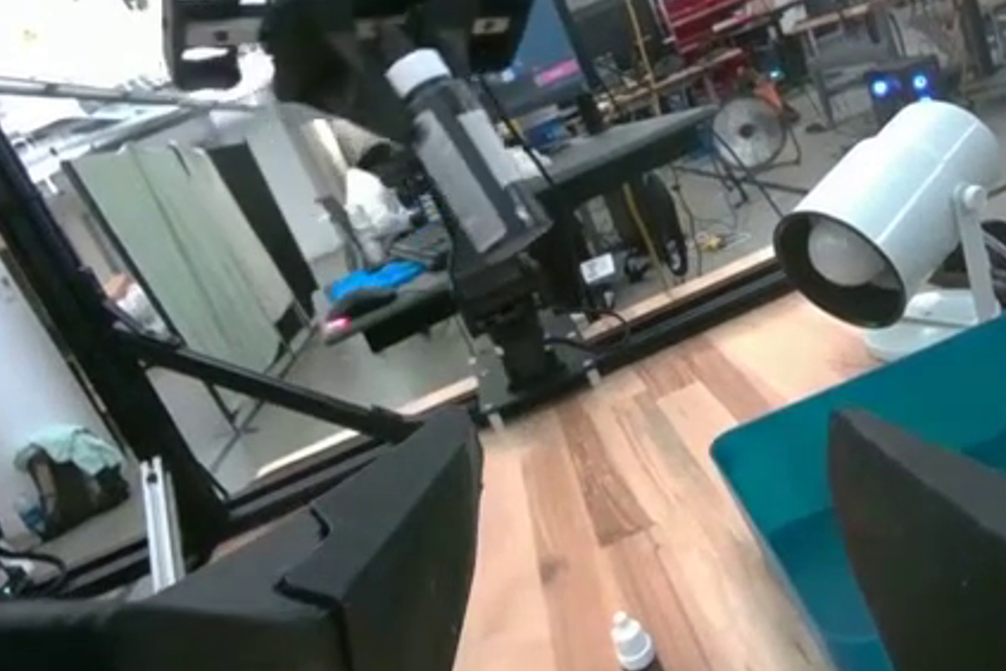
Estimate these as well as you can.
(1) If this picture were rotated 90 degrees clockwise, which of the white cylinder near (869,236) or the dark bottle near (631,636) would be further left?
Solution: The dark bottle.
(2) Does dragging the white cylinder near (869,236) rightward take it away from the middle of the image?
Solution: Yes.
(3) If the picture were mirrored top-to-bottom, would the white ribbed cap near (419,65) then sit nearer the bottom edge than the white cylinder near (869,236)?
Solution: Yes.
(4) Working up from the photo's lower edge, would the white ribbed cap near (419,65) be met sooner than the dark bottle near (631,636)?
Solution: No.
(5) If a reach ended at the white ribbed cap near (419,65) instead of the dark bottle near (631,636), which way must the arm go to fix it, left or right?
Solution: Right.
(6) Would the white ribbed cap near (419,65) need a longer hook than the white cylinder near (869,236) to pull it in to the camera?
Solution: No.
